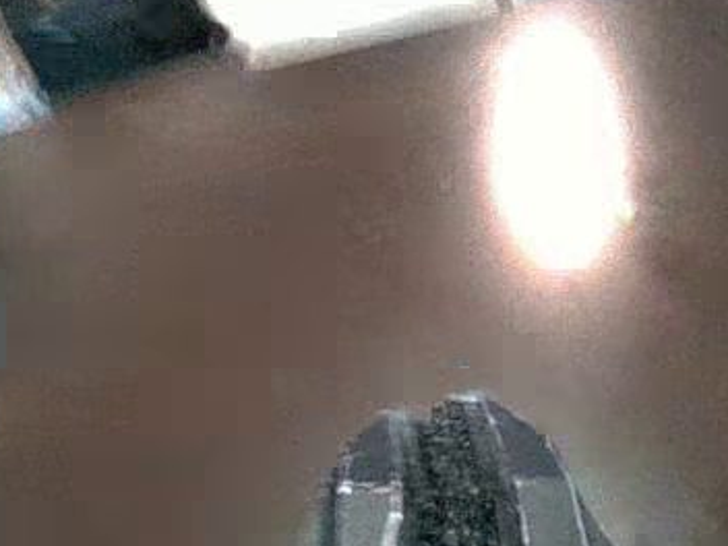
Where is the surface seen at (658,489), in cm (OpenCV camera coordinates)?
(9.9, 7.3, 28.1)

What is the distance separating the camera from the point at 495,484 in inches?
3.27

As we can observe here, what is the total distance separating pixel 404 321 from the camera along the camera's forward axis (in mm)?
381

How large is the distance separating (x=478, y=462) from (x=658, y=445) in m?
0.231

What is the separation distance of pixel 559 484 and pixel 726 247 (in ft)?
1.111

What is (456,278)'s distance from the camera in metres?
0.401

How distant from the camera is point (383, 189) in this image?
0.477 meters

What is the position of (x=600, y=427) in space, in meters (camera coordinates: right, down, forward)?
(0.087, 0.057, 0.308)

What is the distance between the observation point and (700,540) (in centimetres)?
26.3

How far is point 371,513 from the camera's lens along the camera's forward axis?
0.256 ft

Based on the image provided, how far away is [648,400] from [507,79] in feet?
0.976

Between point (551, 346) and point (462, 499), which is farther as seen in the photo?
point (551, 346)

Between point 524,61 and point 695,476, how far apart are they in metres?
0.360

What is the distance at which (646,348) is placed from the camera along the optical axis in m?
0.339

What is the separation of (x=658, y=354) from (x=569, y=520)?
27.4cm

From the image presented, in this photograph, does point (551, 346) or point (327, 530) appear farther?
point (551, 346)

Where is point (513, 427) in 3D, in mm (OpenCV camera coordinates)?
(17, 17, 94)

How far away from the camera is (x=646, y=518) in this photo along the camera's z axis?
0.897 ft

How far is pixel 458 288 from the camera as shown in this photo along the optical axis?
39.4cm

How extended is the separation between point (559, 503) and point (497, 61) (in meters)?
0.532
